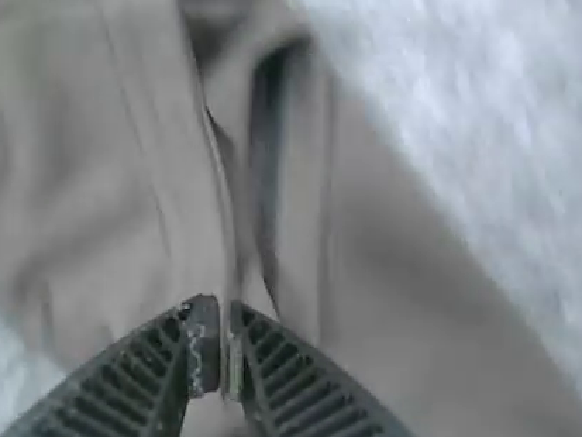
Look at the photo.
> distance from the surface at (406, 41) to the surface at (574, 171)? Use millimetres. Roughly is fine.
69 mm
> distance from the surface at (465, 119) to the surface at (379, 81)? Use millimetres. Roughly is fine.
30 mm
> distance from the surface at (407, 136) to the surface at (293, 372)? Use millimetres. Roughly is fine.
118 mm
